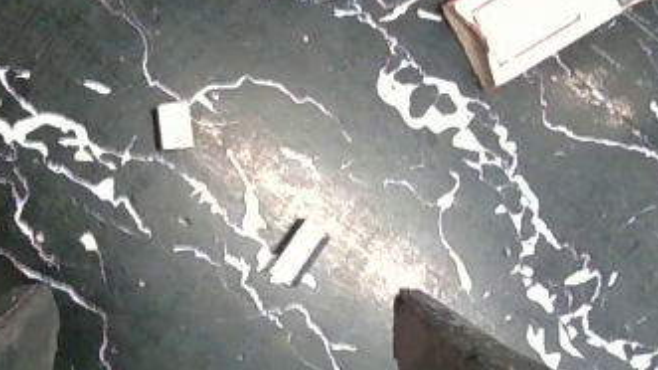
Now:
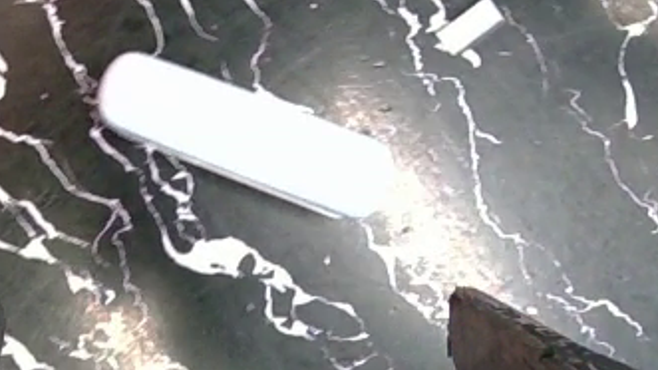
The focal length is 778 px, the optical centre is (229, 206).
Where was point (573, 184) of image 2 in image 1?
hidden
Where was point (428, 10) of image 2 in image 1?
[252, 250]
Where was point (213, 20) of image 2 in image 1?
hidden
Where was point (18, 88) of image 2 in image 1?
out of view
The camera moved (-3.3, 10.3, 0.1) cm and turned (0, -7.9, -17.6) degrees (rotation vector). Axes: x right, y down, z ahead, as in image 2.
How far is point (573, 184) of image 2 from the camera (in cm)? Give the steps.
Same point in image 1: hidden, so can't triangulate
Depth by eye ~ 31.1 cm
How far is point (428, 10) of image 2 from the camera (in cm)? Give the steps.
Same point in image 1: (252, 250)
Lens distortion: small
Corrected for the turn = (252, 250) rotated by (0, 7.9, 17.6) degrees = (344, 272)
Disparity in y = 272 - 10 = 262 px
Pixels from centre = 272 - 206 = 66 px
Depth = (focal length * move down - pixels from centre * move ahead) / disparity = (778 * 10.3 - 66 * 0.1) / 262 = (8013.4 - 6.6) / 262 = 8006.8 / 262 = 30.6 cm
